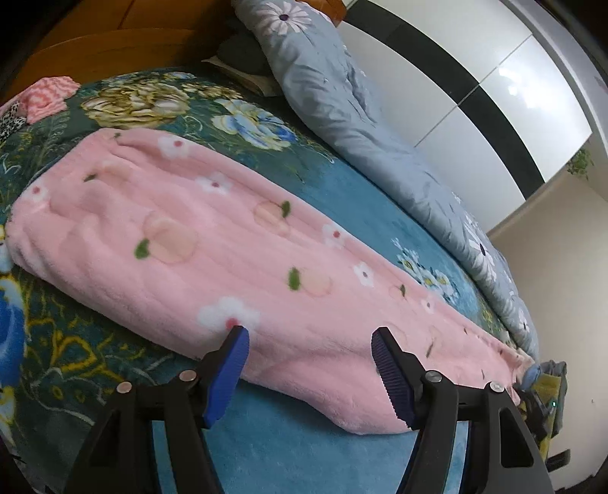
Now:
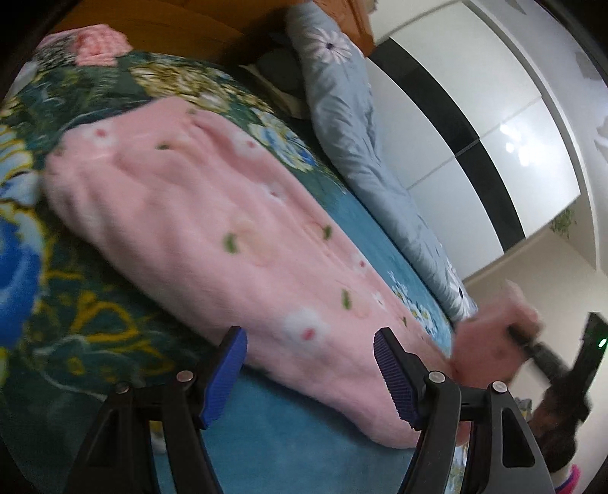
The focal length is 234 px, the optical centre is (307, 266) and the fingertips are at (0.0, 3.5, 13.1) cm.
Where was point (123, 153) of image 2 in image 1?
[52, 200]
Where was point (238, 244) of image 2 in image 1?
[150, 249]
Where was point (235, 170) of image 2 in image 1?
[170, 173]
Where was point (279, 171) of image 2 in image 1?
[217, 160]
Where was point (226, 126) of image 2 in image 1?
[151, 136]
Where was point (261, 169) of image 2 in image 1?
[195, 164]
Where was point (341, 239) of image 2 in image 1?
[305, 212]
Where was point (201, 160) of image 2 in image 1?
[124, 179]
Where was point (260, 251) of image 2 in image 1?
[178, 249]
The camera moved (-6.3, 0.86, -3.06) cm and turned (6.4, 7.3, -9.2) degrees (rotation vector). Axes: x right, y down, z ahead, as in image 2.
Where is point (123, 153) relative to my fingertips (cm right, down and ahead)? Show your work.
In image 1: (52, 200)
Lens distortion: too large to triangulate
Depth by eye ≈ 9.6 cm
Right of the camera ≈ -11.1 cm
Down from the camera ≈ -6.8 cm
Offset = (right, down, depth) − fingertips = (-11.1, -6.8, 9.6) − (0.0, 3.5, 13.1) = (-11.1, -10.3, -3.5) cm
Is that point where the fingertips would close? no
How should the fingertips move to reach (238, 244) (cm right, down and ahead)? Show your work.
In image 1: (150, 249)
Lens distortion: too large to triangulate
Depth by eye ≈ 13.7 cm
Right of the camera = (x − centre x) × depth / focal length = (238 − 307) × 13.7 / 234 = -4.0 cm
Down from the camera = (y − centre y) × depth / focal length = (244 − 266) × 13.7 / 234 = -1.3 cm
Offset = (right, down, depth) − fingertips = (-4.0, -1.3, 13.7) − (0.0, 3.5, 13.1) = (-4.0, -4.8, 0.6) cm
Is that point where the fingertips would close? no
